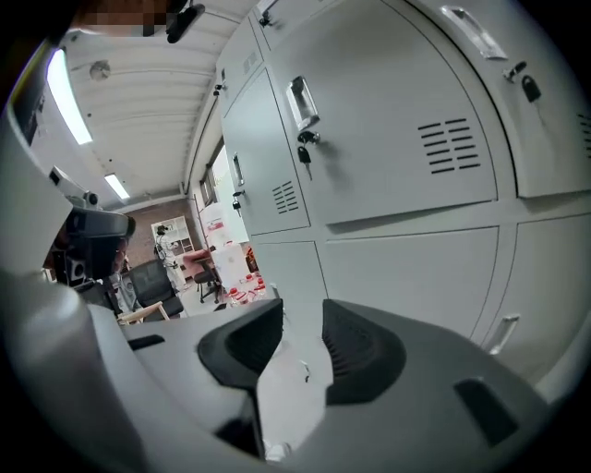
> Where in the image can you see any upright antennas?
no upright antennas visible
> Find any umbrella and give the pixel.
not in the image
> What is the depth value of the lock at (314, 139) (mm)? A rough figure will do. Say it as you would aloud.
one hundred ninety-five millimetres
